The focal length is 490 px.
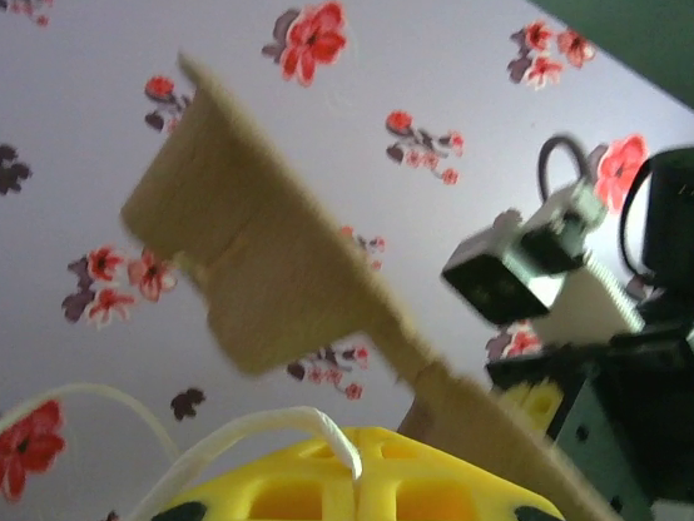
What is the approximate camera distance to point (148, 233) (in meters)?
0.12

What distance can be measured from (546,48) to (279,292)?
68.1 cm

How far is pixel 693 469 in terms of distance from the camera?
18.1cm

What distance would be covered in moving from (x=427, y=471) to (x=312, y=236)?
0.177ft

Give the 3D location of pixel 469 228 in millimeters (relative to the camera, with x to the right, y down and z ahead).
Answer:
(157, -41, 634)

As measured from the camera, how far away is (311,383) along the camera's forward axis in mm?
596

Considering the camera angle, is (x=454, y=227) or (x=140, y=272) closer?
(x=140, y=272)

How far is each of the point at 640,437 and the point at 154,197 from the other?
20.0cm

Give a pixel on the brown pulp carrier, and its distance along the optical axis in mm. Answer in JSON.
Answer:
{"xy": [266, 251], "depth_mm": 113}

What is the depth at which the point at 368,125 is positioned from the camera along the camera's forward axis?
622mm

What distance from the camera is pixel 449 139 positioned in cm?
63.6

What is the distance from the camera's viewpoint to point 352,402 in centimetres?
60.2

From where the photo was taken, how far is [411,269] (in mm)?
622

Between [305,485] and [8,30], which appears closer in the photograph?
[305,485]

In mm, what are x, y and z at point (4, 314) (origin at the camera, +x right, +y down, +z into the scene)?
(-384, 61, 549)

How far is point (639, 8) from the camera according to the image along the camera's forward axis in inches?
32.68

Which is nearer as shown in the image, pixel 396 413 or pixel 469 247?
pixel 469 247

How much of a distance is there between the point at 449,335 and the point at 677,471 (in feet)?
1.44
